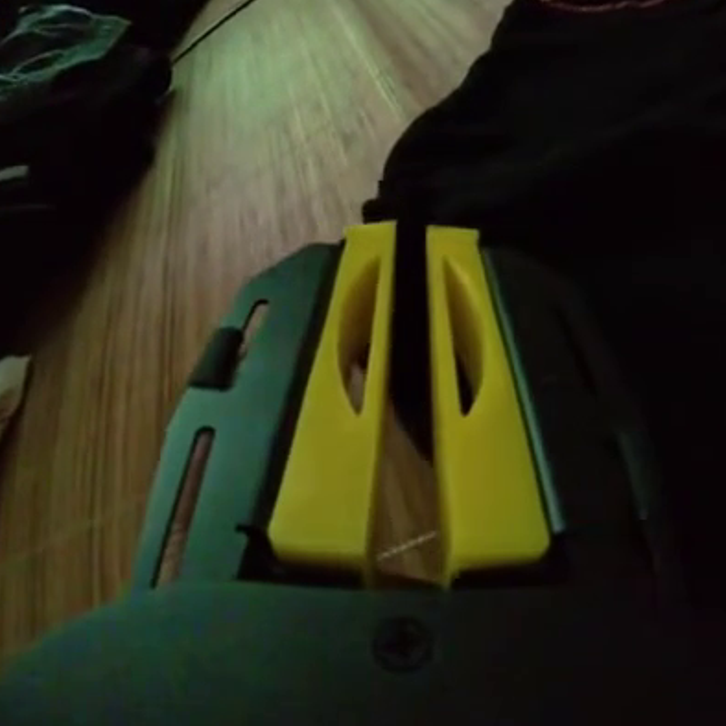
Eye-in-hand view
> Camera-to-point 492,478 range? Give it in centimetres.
7.5cm
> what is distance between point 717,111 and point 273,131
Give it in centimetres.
27.7cm
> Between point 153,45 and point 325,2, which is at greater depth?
point 153,45
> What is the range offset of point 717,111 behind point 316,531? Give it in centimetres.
7.0cm
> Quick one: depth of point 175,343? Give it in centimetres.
29.2cm
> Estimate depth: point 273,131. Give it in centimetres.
32.9cm
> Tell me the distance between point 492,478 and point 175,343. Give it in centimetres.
25.3cm
